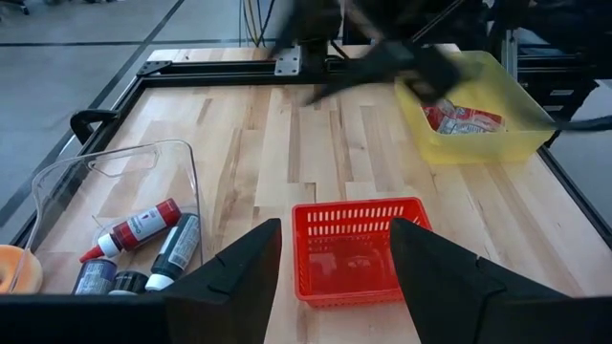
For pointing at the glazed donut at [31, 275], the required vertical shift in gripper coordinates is down.
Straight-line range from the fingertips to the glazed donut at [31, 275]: 41 cm.
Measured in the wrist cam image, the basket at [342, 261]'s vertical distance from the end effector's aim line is 17 cm down.
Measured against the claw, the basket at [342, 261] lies right.
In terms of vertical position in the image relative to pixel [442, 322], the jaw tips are further up.
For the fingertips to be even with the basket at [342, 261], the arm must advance 22 cm.
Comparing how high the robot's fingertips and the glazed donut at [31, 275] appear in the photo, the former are higher.
